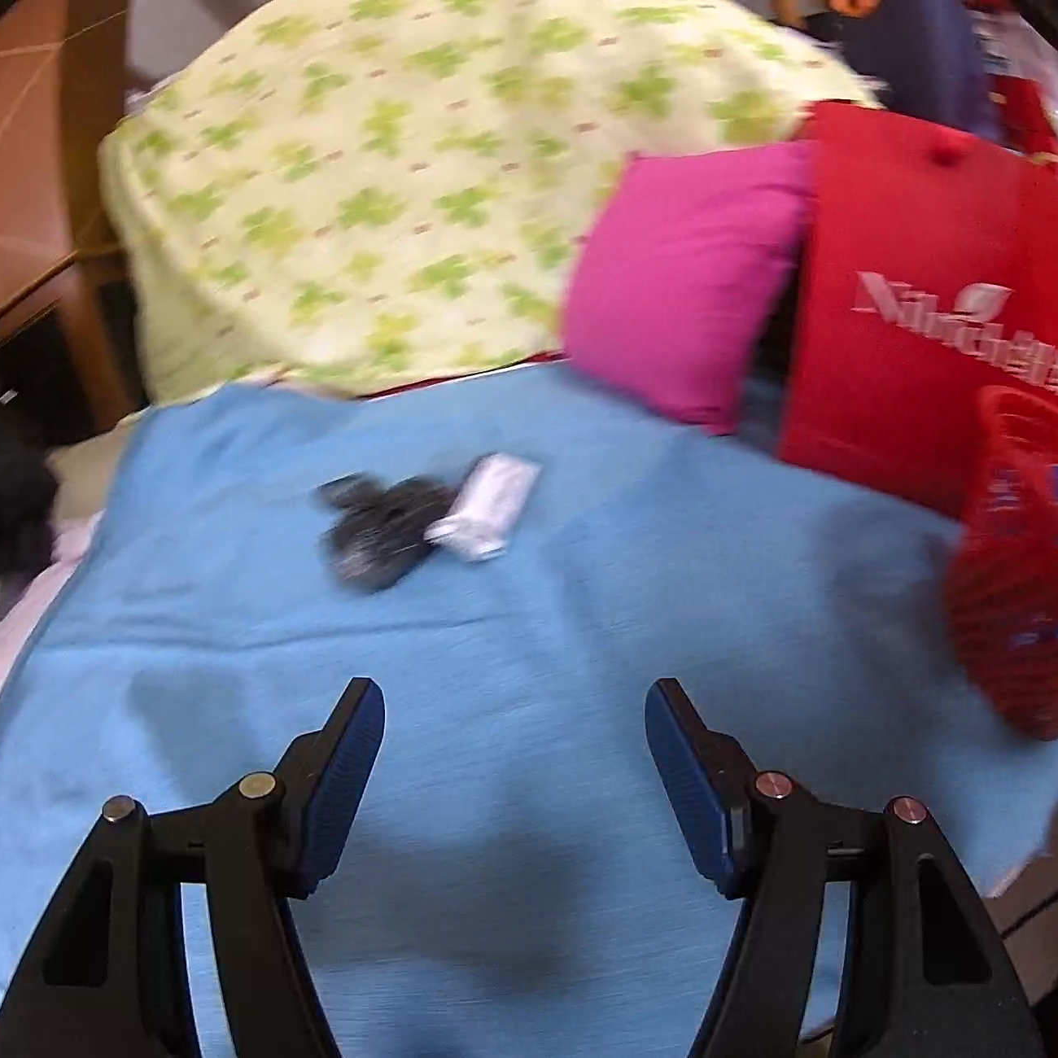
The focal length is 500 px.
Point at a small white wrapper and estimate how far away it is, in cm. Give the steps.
Location: (488, 504)
Edge pixels: (459, 491), (518, 521)
Size in the image = sqrt((518 - 459)**2 + (521 - 491)**2) = 66 px
Real size ~ 4.6 cm
Depth = focal length * real size / size in the image = 500 * 4.6 / 66 = 34.8 cm
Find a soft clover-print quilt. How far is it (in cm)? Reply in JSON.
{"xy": [391, 185], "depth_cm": 76.4}
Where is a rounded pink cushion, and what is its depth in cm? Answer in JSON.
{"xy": [674, 277], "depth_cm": 43.9}
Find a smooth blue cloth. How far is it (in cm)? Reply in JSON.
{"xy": [512, 619], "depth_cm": 29.0}
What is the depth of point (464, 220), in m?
0.817
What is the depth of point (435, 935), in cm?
15.3
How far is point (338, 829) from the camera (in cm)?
7.7
